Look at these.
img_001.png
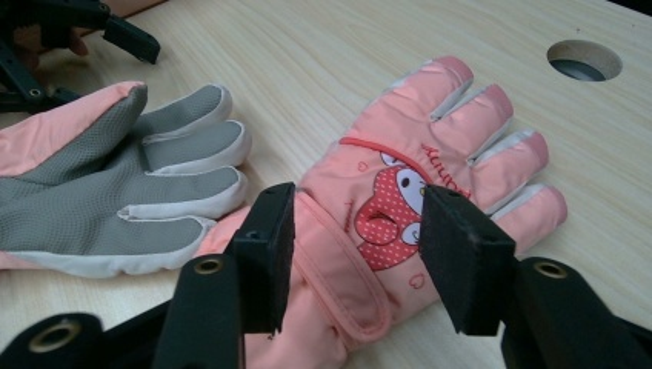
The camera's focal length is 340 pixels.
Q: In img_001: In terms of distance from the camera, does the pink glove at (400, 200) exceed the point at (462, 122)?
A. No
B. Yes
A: A
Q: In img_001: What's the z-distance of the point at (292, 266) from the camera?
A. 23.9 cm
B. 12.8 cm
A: B
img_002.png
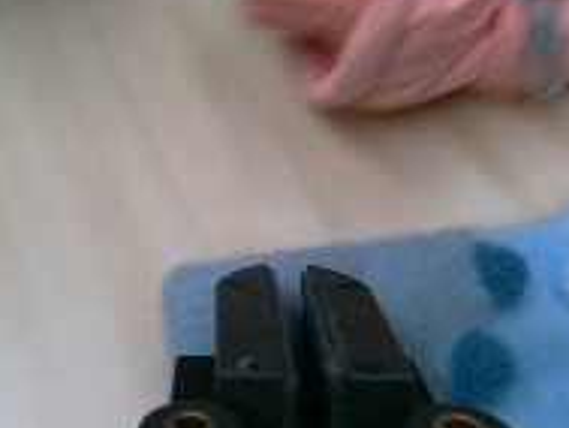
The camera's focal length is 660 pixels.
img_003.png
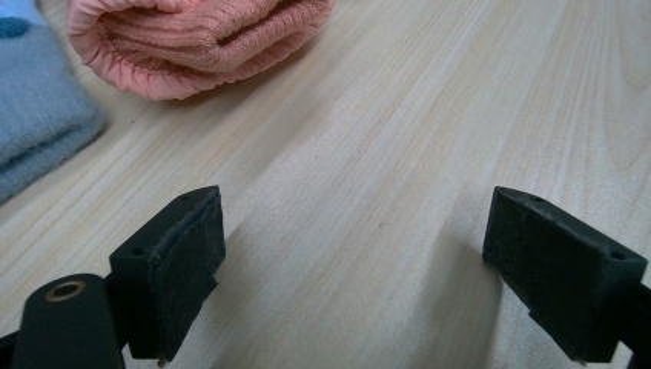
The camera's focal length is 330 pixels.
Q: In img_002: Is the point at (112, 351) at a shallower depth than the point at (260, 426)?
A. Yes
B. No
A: B
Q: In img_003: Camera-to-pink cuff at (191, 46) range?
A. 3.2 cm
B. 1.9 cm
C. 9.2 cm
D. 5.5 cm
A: C
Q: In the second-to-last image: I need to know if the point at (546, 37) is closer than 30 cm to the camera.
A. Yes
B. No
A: A
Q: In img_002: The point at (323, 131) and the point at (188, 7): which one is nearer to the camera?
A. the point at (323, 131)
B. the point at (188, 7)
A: A
